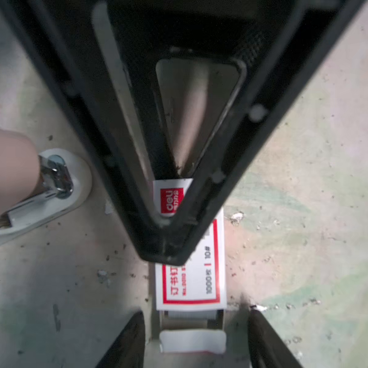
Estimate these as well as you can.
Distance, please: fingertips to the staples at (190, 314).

Distance is 3 millimeters.

